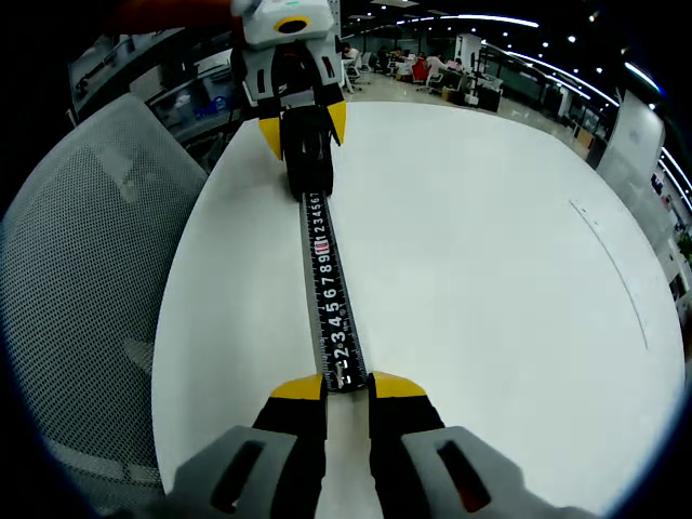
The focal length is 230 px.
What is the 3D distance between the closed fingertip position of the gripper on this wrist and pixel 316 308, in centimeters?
4.8

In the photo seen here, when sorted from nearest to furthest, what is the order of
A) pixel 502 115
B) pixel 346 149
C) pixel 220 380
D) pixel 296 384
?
pixel 296 384 → pixel 220 380 → pixel 346 149 → pixel 502 115

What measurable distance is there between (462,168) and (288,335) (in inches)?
11.73

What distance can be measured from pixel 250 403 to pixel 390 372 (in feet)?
0.300

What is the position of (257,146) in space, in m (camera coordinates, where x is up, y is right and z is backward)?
(0.205, -0.156, -0.325)

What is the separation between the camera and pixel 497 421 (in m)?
0.101

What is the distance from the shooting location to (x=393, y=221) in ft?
0.671

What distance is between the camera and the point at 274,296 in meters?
0.161

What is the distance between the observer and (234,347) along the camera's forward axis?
138 millimetres

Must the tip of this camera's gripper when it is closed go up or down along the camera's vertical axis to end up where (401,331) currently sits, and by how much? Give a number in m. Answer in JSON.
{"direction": "up", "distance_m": 0.020}

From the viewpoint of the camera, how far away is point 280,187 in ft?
0.794

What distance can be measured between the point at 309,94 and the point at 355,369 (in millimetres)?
1086

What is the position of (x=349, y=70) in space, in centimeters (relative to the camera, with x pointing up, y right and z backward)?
(434.8, -0.5, -366.2)

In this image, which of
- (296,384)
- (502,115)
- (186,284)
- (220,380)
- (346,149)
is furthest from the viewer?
(502,115)

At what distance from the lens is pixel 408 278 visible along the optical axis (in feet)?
0.552

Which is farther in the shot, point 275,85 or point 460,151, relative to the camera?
point 460,151

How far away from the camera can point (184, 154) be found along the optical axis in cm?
24.4

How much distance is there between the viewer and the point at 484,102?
3.152 m

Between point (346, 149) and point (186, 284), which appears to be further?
point (346, 149)

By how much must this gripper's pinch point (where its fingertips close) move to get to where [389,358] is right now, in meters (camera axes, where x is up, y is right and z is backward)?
(0.005, 0.021, -0.009)

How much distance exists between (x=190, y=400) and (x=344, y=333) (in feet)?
0.405

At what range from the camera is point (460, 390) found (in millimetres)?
118

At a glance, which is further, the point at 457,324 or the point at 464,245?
the point at 464,245

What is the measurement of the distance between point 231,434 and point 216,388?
3.63 inches

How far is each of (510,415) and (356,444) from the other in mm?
106

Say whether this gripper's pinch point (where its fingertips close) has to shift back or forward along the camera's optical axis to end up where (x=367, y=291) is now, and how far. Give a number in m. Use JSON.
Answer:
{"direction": "forward", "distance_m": 0.037}

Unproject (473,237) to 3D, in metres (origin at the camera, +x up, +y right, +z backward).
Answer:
(0.029, 0.116, -0.192)
